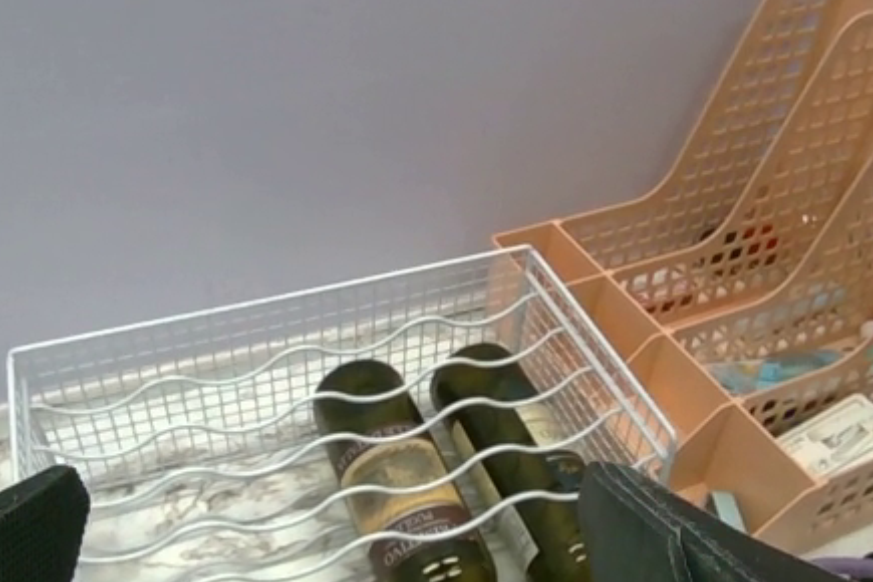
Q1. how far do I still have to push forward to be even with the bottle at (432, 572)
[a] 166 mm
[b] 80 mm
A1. [a] 166 mm

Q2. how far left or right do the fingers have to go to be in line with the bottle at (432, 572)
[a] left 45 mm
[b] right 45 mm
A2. [b] right 45 mm

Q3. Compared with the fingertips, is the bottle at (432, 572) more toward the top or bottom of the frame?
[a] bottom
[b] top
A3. [a] bottom

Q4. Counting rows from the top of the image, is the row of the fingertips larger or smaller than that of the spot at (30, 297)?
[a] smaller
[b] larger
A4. [b] larger

